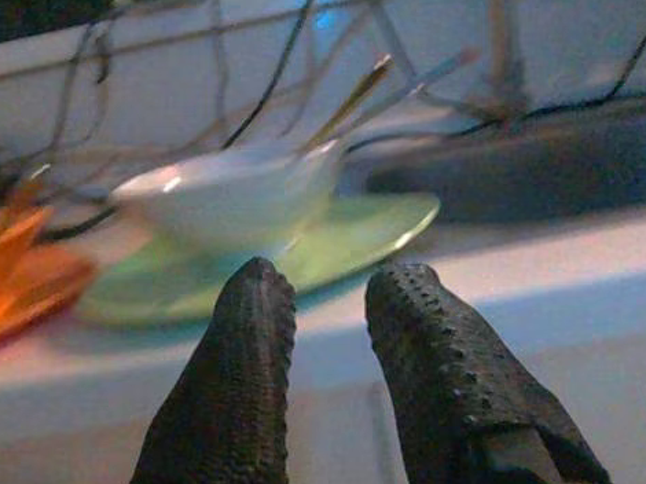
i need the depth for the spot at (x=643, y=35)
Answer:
766 millimetres
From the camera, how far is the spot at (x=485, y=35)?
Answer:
742 millimetres
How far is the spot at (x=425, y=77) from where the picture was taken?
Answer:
750 millimetres
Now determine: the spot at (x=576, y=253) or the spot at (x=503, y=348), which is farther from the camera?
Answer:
the spot at (x=576, y=253)
